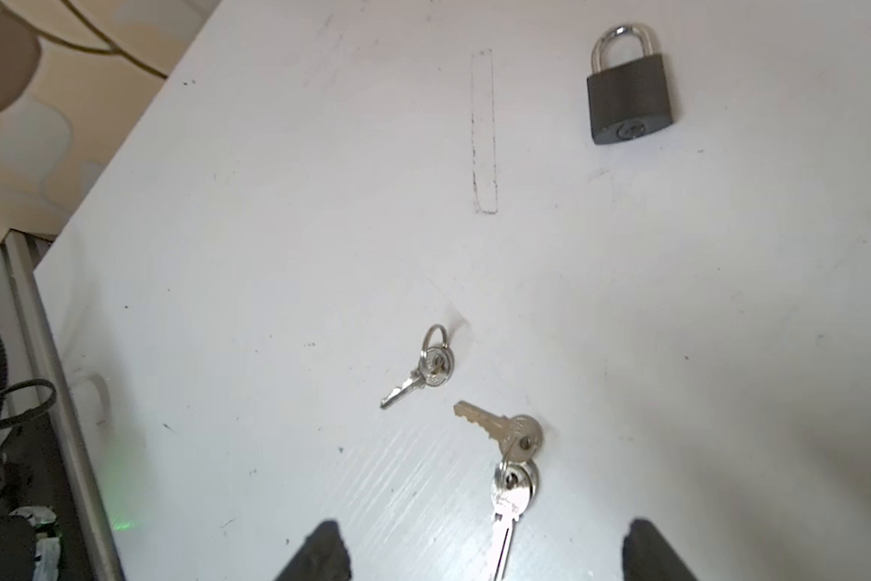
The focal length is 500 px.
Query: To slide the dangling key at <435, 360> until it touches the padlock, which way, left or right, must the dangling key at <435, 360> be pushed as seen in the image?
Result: right
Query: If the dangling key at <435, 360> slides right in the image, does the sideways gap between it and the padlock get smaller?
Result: yes
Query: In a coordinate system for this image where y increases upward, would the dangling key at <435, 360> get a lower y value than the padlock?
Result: yes
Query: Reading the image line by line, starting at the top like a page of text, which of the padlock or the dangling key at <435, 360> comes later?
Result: the dangling key
